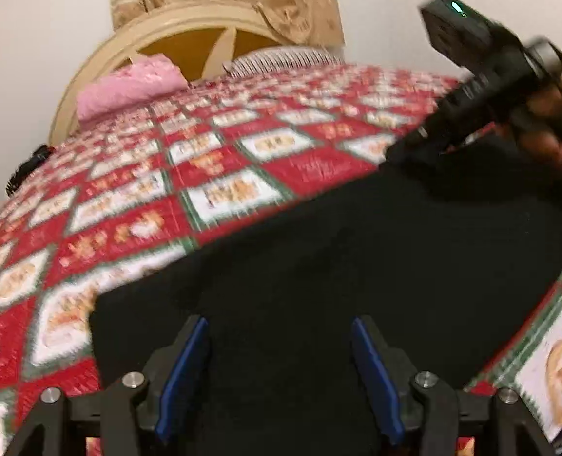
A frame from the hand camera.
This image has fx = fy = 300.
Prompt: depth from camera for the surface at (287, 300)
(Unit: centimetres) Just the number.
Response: 14.4

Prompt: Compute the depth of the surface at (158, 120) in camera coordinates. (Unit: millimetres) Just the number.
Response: 768

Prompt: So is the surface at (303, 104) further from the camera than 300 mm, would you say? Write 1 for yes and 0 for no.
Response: 1

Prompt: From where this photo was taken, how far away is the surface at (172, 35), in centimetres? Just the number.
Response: 139.7

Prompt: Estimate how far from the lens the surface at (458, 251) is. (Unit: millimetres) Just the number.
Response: 157

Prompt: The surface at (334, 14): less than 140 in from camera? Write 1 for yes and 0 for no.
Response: 1

